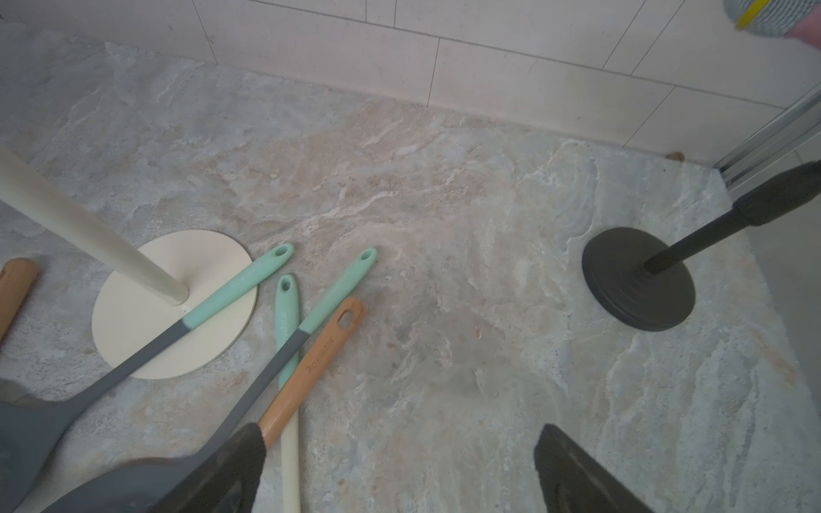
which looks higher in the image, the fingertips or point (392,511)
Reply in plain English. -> The fingertips are higher in the image.
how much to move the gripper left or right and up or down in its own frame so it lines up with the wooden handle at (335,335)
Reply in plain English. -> The alignment correction needed for the wooden handle at (335,335) in the gripper's frame is 53 mm left and 62 mm down.
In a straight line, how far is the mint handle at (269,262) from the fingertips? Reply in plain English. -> That's about 239 mm.
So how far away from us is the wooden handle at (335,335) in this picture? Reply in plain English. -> Looks like 237 mm.
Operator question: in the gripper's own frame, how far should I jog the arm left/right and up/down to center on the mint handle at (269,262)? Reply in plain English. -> To center the mint handle at (269,262) on the tool axis, the gripper moves 130 mm left and 33 mm down.
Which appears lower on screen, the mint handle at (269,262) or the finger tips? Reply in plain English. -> The finger tips are lower in the picture.
